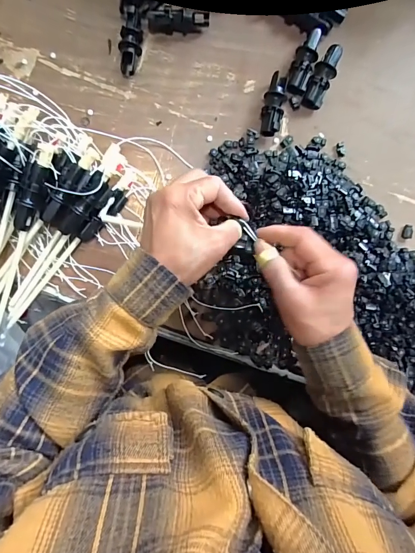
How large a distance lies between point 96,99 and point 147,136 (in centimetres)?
7.2

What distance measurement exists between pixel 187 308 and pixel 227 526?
23.0 centimetres

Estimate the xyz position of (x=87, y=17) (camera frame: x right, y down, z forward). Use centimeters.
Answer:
(-13.5, -29.3, 40.0)

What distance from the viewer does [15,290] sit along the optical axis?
371 mm

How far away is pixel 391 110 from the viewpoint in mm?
410

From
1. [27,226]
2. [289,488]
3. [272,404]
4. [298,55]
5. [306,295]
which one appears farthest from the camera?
[298,55]

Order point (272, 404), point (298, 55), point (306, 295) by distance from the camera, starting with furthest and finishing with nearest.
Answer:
1. point (298, 55)
2. point (272, 404)
3. point (306, 295)

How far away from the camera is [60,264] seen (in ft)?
1.245

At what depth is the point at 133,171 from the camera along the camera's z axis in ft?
1.269

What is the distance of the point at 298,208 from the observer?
378mm

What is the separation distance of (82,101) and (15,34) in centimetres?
10.8

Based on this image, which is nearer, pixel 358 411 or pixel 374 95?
pixel 358 411

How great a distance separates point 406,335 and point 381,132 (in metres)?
0.230

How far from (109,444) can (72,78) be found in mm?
387

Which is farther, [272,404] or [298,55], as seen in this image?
[298,55]

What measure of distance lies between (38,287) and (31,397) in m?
0.154

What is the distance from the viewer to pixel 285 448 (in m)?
0.241

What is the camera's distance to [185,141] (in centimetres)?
39.9

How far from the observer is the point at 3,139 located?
0.328 metres

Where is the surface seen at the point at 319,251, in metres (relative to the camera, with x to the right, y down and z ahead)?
(0.087, -0.020, 0.274)

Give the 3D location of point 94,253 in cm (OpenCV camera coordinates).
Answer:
(-12.4, -2.5, 39.1)

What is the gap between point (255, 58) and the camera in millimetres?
404

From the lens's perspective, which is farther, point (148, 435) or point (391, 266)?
point (391, 266)
